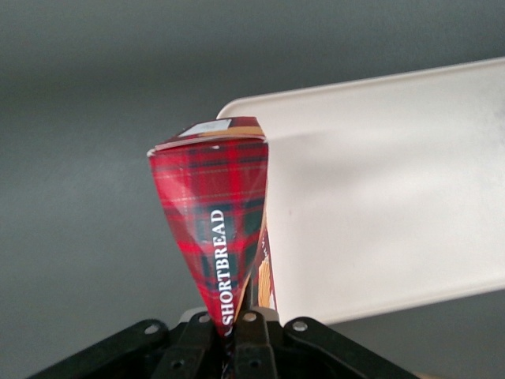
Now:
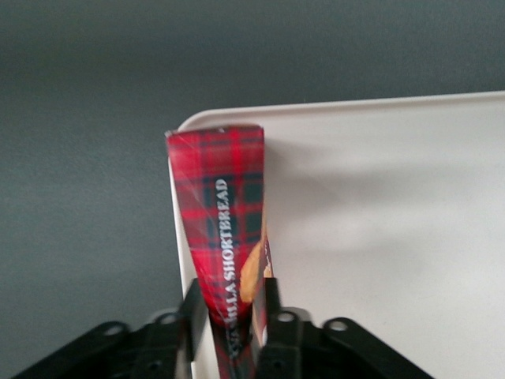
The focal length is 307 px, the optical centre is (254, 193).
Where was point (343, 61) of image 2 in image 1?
[326, 57]
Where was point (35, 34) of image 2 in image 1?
[116, 59]
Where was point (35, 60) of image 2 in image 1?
[117, 76]
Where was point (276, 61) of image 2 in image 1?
[279, 61]
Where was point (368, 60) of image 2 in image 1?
[344, 54]
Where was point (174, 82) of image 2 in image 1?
[211, 82]
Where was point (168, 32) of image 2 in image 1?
[204, 48]
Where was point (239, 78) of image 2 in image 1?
[255, 76]
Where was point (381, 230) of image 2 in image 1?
[362, 174]
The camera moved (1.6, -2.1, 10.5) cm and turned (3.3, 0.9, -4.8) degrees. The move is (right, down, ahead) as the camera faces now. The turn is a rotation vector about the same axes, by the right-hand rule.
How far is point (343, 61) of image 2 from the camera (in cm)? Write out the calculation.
Same point in image 1: (326, 57)
Lens distortion: small
Without the rotation = (326, 57) rotated by (-3.3, -0.9, 4.8) degrees = (329, 84)
Disparity in y = 84 − 61 = 23 px
Pixels from centre = 84 − 193 = -109 px
Depth = (focal length × move down − pixels from centre × move ahead) ÷ disparity = (307 × (-2.1) − (-109) × 10.5) ÷ 23 = (-644.7 − (-1144.5)) ÷ 23 = 499.8 ÷ 23 = 21.7 cm
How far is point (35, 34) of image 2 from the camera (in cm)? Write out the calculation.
Same point in image 1: (116, 59)
Lens distortion: small
Without the rotation = (116, 59) rotated by (-3.3, -0.9, 4.8) degrees = (124, 68)
Disparity in x = 124 − 35 = 89 px
Pixels from centre = 124 − 254 = -130 px
Depth = (focal length × move right − pixels from centre × move ahead) ÷ disparity = (307 × 1.6 − (-130) × 10.5) ÷ 89 = (491.2 − (-1365)) ÷ 89 = 1856.2 ÷ 89 = 20.9 cm
